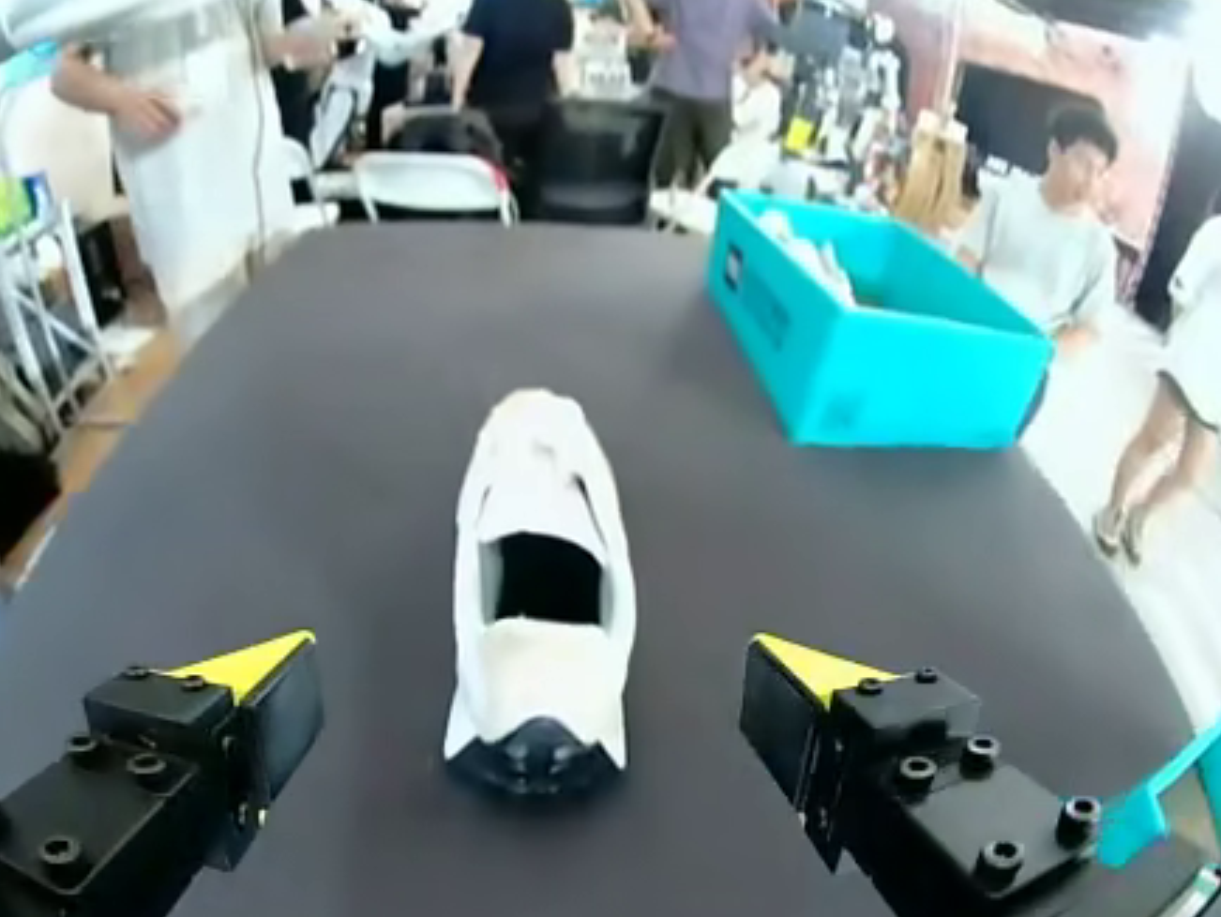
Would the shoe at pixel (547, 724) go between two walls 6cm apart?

No

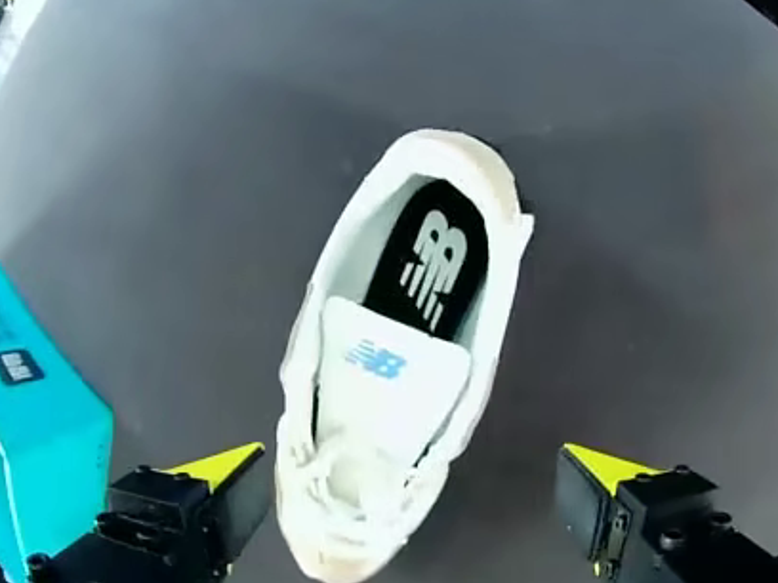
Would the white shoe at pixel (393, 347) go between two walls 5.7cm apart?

No

